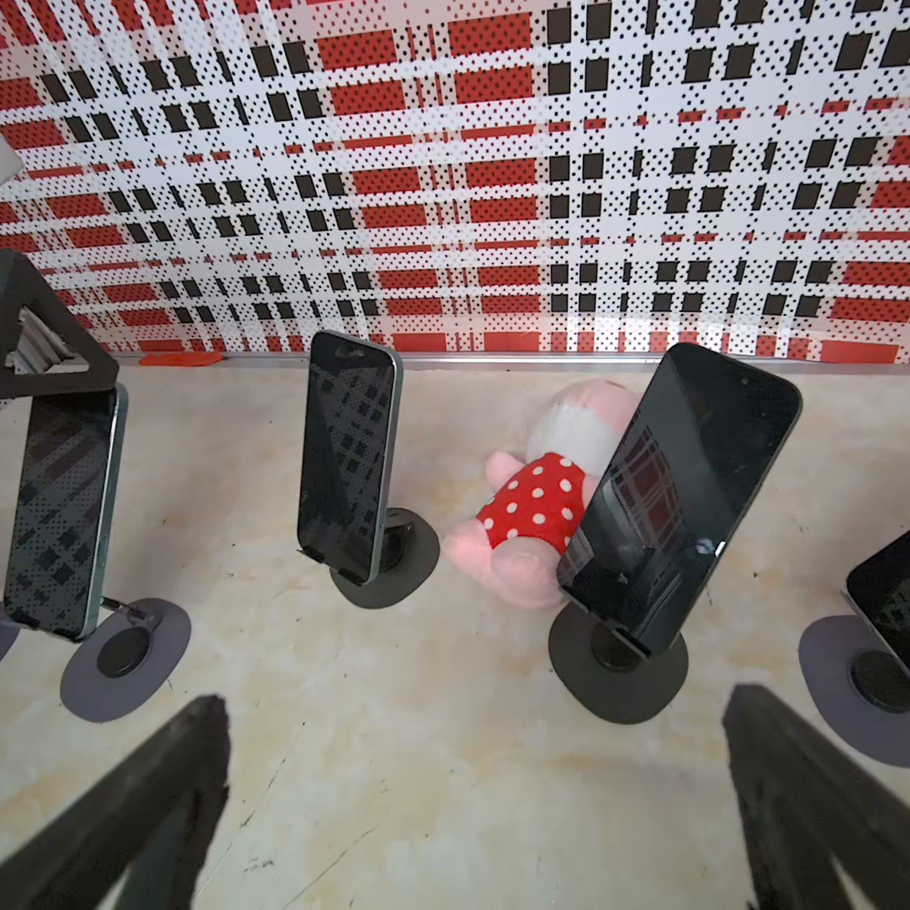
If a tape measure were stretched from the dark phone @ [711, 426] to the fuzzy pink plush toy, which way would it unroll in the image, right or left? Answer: left
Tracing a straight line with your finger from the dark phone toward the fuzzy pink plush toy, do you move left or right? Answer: left
